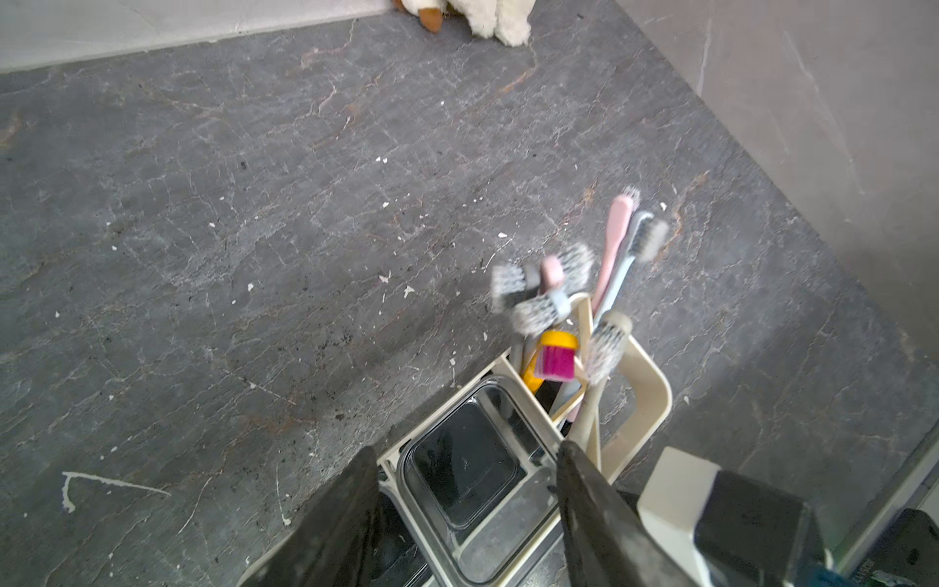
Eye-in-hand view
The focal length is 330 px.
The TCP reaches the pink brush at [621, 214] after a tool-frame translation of 6.6cm right, 4.8cm up and 7.7cm forward.
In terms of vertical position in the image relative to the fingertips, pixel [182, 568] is further down.
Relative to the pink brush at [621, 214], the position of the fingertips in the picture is lower.
